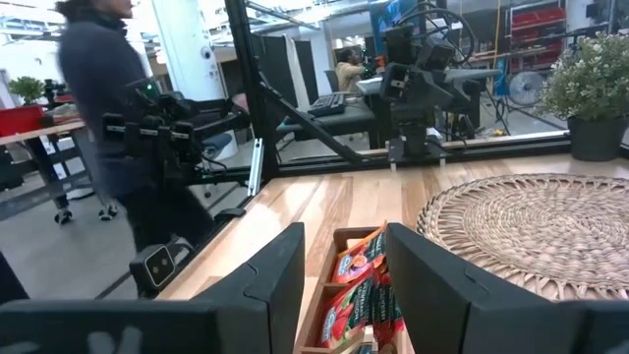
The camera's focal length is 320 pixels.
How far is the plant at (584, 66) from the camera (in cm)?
56.5
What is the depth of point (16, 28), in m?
3.824
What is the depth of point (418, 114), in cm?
68.6
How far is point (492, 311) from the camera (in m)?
0.053
